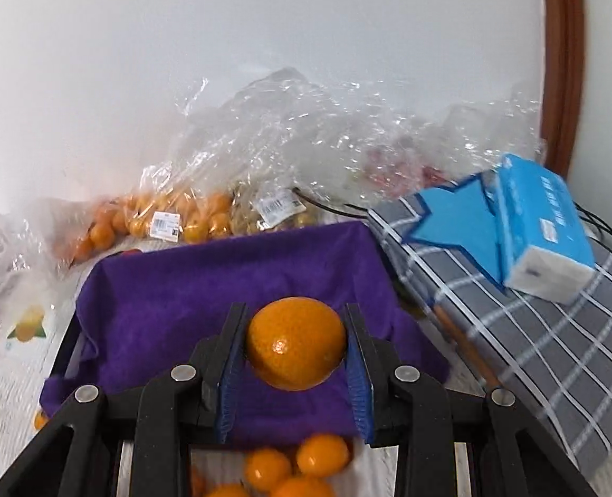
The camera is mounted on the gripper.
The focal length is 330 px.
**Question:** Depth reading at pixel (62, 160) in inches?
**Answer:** Around 17.3 in.

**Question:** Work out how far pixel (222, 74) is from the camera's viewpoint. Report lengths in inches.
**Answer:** Maybe 15.3 in.

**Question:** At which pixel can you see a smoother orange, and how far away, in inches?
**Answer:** (295, 342), 3.7 in

